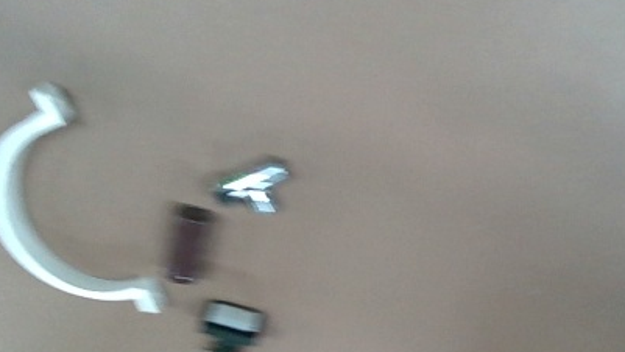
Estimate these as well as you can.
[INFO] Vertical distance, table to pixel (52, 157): 0.0 cm
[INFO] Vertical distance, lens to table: 47.8 cm
